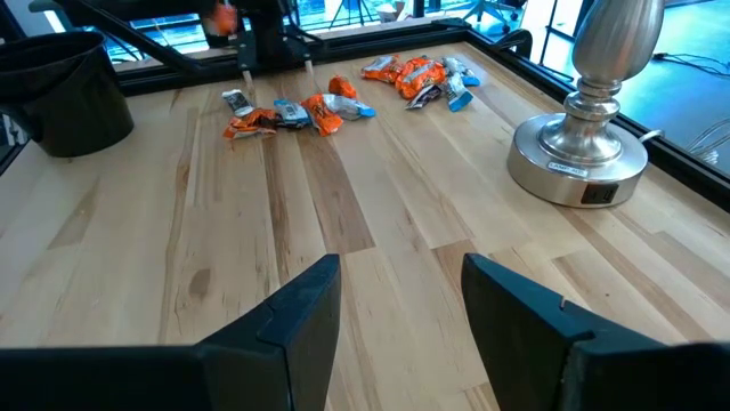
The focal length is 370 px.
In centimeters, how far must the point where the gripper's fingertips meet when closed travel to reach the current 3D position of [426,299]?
19.1

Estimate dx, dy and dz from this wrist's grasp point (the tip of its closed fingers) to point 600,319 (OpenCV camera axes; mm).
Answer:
(31, 2, -43)

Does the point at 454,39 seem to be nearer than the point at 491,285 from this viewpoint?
No

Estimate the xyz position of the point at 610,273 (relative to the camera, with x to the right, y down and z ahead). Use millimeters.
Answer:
(193, 55, 298)

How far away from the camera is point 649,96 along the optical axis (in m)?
2.359

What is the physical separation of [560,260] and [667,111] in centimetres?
258.3

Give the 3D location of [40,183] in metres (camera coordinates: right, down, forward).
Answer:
(-0.397, -0.026, 0.436)

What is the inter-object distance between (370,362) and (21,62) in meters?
0.588

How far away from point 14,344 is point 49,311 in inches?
1.14

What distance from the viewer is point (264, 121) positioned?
19.38 inches

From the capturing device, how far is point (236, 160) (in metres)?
0.450

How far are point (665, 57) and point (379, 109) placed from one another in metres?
3.295

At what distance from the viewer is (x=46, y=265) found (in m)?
0.336

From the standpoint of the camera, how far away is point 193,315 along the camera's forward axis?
0.288 m

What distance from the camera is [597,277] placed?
0.296 meters

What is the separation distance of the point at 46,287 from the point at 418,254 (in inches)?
12.80

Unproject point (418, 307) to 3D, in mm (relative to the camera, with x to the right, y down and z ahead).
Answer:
(35, 79, 284)

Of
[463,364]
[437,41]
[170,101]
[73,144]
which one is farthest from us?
[437,41]

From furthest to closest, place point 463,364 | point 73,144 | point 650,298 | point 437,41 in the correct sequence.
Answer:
point 437,41
point 73,144
point 650,298
point 463,364

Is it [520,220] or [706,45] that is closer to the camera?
[520,220]

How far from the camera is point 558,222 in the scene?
34.5 cm

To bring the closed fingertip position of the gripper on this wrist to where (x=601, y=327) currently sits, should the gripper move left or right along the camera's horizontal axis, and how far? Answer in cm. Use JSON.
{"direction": "right", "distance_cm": 2.9}

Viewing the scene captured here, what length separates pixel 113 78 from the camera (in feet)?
1.595

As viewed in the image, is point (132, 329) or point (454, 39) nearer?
point (132, 329)

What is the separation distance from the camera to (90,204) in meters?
0.400

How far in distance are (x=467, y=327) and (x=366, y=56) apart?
55.9 centimetres

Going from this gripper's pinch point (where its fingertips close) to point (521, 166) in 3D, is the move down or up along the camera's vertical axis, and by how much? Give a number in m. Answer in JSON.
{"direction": "up", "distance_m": 0.059}
